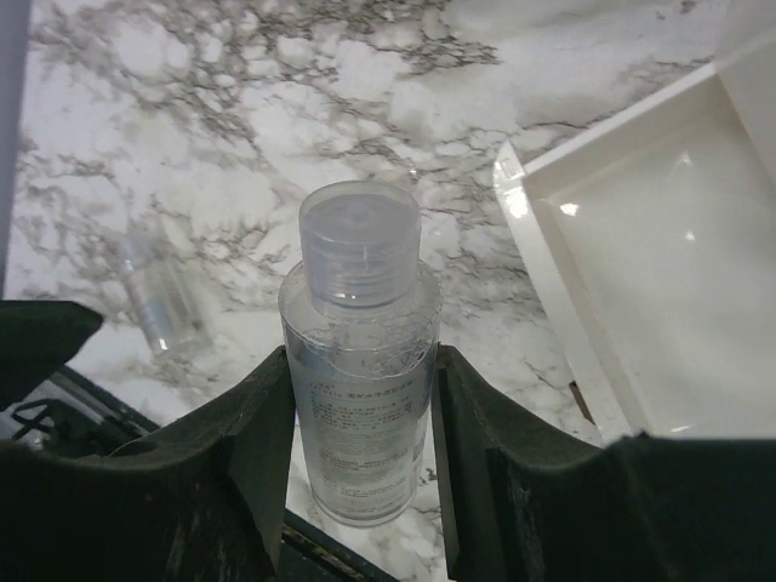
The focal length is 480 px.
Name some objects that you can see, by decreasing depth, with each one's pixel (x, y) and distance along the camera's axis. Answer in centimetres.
1. small clear bottle: [170, 319], 41.4 cm
2. white box: [646, 239], 27.0 cm

